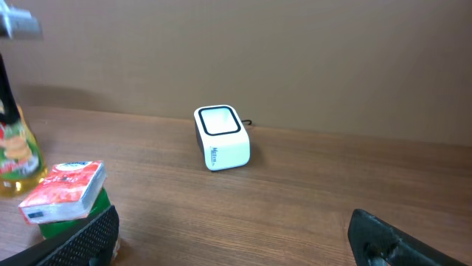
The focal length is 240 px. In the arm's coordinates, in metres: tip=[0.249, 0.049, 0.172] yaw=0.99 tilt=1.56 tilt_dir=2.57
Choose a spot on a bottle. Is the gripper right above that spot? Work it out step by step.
Bottle: pixel (23, 169)
Spot straight below the gripper: below the image
Offset right in the image ≈ -0.256 m
Offset up in the image ≈ 0.167 m
Image right, in the arm's axes = (cos(yaw), sin(yaw)) = (cos(0.99), sin(0.99)) = (0.549, 0.836)
Image up, in the arm's axes = (-sin(yaw), cos(yaw)) = (-0.836, 0.549)
Move = offset right · image right + offset up · image up = -0.256 · (0.549, 0.836) + 0.167 · (-0.836, 0.549) = (-0.280, -0.122) m
Goal = tip + move = (0.249, 0.049) + (-0.280, -0.122) = (-0.031, -0.073) m
Distance to move = √((-0.280)² + (-0.122)²) = 0.305 m
Lined up (within 0.02 m)? 0.305 ≥ 0.02, so no
